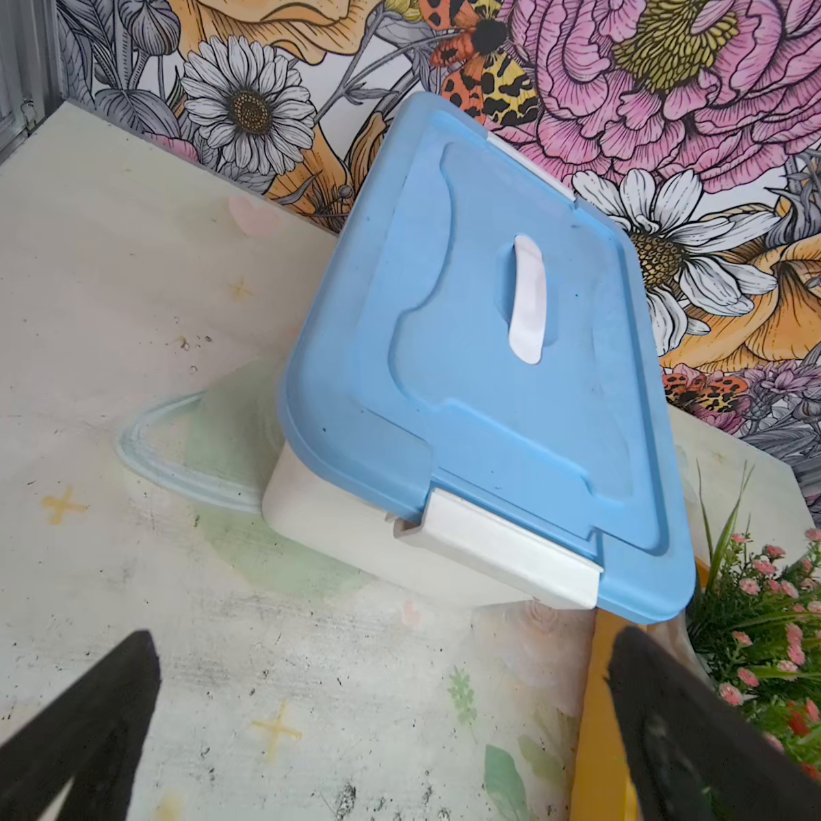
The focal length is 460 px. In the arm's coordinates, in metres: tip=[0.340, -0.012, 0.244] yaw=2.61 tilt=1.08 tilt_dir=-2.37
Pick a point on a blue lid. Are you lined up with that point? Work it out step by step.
Blue lid: pixel (412, 403)
Going straight down, the gripper lands at: (216, 682)
Offset right in the picture: about 0.042 m
Offset up in the picture: about 0.102 m
Picture right, in the arm's axes = (cos(yaw), sin(yaw)) = (cos(2.61), sin(2.61)) = (-0.862, 0.507)
Picture up, in the arm's axes = (-sin(yaw), cos(yaw)) = (-0.507, -0.862)
Move = offset right * picture right + offset up * picture up = 0.042 * (-0.862, 0.507) + 0.102 * (-0.507, -0.862) = (-0.088, -0.067) m
Goal = tip + move = (0.340, -0.012) + (-0.088, -0.067) = (0.252, -0.079) m
Distance to move = sqrt((-0.088)^2 + (-0.067)^2) = 0.111 m
Lined up (within 0.02 m)? 0.111 >= 0.02, so no
